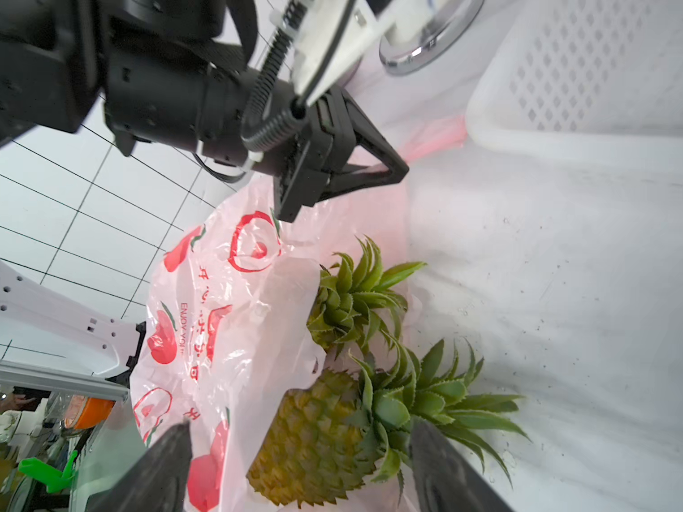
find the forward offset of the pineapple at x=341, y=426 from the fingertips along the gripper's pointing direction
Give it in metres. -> About 0.079 m
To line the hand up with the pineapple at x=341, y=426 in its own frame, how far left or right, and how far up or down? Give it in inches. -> 1.2 in to the right and 3.8 in down
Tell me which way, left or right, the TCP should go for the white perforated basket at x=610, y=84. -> Right
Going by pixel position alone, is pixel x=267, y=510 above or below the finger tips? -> Below
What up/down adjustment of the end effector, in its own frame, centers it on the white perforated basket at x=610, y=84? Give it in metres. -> 0.103 m up
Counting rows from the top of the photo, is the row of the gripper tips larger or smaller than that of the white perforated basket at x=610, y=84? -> Larger
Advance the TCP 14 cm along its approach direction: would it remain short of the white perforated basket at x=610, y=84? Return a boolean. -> True
